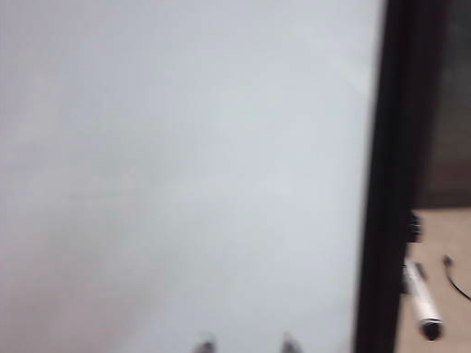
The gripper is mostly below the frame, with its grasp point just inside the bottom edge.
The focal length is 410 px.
the pen at pixel (421, 303) lateral side relative to the gripper:
right
fingertips to the pen at pixel (421, 303) along approach axis:
16.8 centimeters
